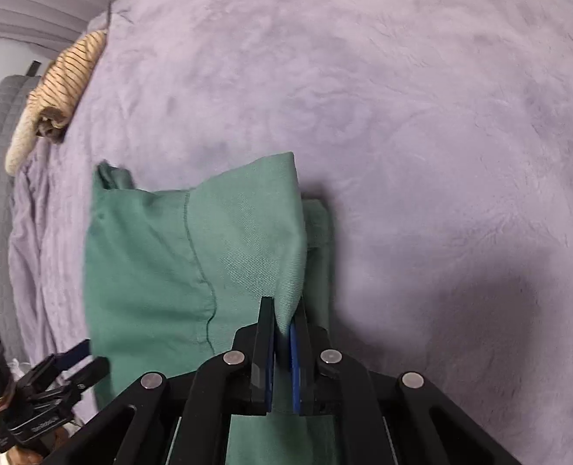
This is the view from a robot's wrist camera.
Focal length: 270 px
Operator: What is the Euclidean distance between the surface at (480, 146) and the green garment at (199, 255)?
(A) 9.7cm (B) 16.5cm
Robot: B
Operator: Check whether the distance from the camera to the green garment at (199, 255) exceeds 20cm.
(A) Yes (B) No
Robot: B
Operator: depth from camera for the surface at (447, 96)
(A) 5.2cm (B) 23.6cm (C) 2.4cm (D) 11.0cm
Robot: D
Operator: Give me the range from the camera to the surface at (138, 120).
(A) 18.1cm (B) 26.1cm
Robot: B
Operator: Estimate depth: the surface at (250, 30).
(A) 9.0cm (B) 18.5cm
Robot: B
